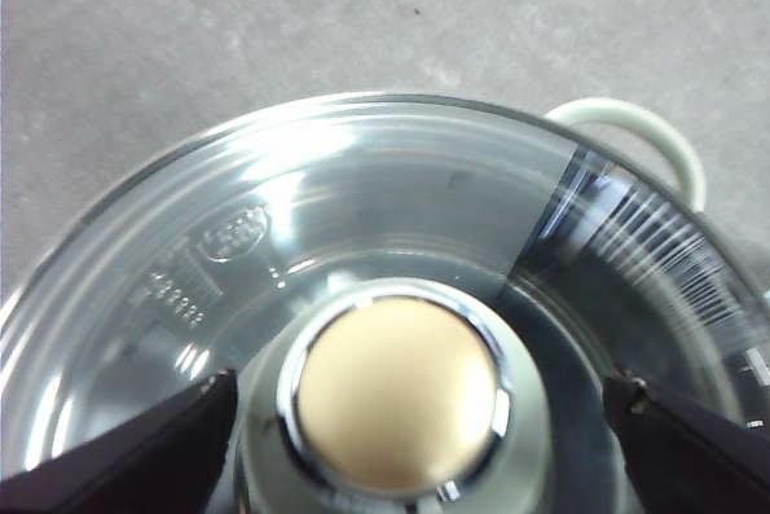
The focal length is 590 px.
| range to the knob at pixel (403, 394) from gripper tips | 1.3 cm. |
